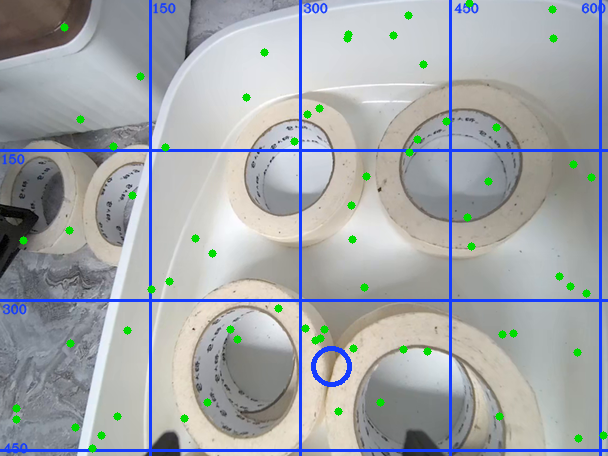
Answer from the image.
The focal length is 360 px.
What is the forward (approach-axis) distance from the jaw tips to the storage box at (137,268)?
Roughly 18.7 centimeters.

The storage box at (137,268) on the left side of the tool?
Yes.

